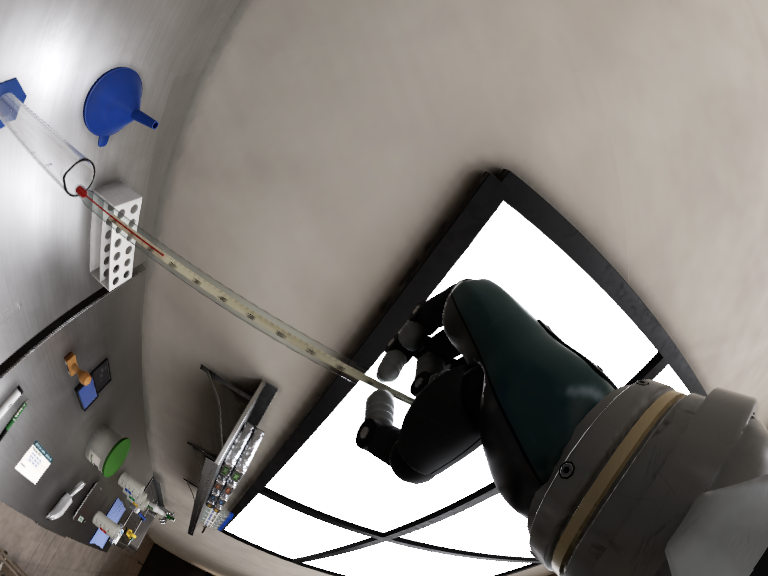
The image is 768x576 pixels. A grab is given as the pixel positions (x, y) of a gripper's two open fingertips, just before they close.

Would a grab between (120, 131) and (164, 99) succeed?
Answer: Yes

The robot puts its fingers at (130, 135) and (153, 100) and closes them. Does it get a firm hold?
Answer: Yes

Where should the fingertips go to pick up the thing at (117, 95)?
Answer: [[130, 129], [148, 101]]

